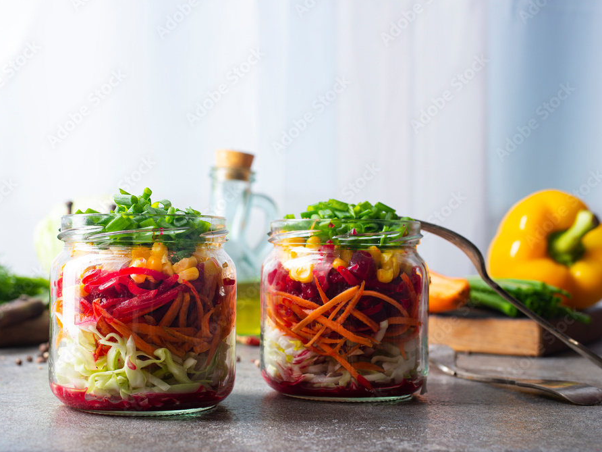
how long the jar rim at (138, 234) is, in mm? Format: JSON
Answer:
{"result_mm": 88}
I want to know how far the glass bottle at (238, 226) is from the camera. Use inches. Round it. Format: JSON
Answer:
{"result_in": 28}
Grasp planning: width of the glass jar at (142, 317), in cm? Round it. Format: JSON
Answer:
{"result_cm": 9}
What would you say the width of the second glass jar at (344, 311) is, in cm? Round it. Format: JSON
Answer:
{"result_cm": 9}
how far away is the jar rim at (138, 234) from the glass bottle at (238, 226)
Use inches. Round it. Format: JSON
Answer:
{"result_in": 12}
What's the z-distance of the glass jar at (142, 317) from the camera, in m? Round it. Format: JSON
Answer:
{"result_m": 0.42}
